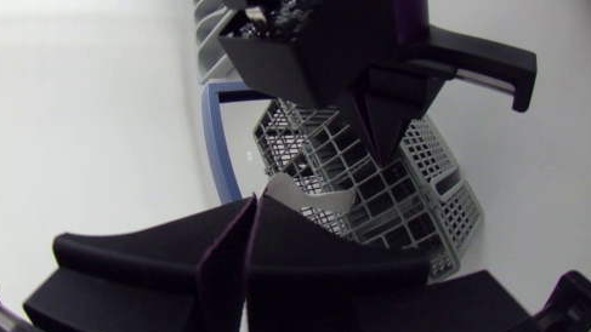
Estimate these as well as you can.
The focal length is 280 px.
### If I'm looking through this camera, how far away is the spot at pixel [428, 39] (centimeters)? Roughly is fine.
10 cm

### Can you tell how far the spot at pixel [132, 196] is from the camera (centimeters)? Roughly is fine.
63 cm

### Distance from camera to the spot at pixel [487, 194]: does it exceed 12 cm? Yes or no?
yes

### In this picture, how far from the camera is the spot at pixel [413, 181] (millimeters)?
182 mm

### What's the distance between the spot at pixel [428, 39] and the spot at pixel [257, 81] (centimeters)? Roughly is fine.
8 cm

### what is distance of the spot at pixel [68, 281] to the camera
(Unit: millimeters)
34 mm

